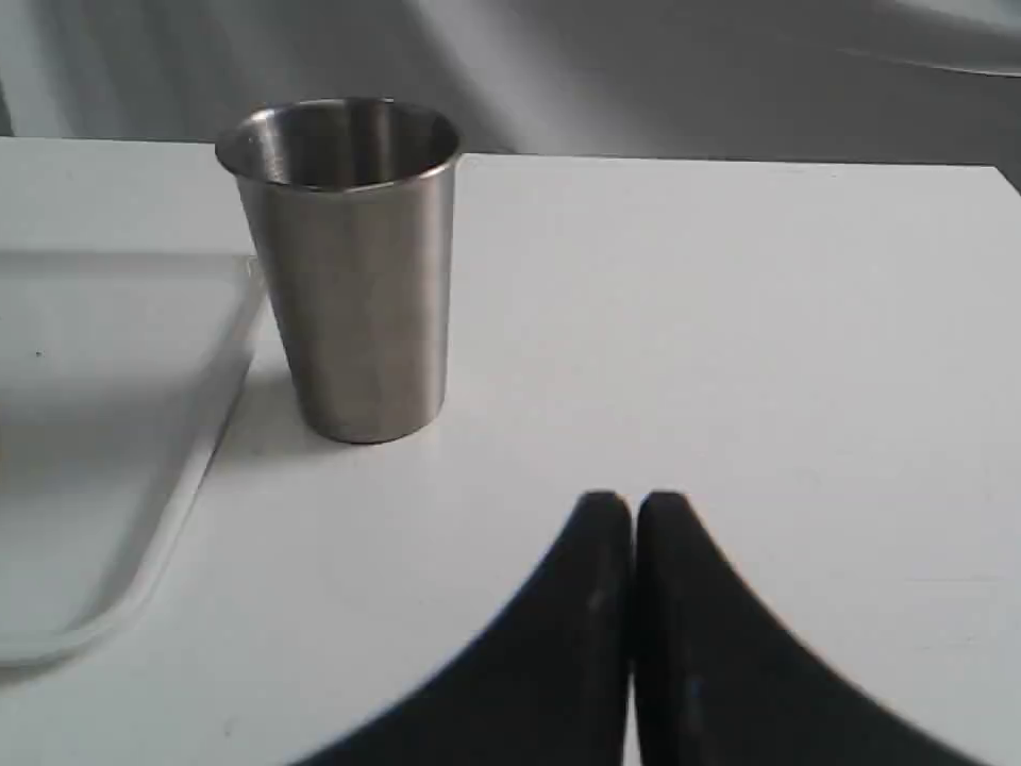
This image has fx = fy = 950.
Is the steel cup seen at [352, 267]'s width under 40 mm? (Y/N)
N
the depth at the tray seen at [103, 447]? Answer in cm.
37.3 cm
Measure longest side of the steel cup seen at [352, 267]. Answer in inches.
5.3 in
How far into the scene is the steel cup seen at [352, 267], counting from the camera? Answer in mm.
335 mm
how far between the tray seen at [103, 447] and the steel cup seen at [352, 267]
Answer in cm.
13.2 cm
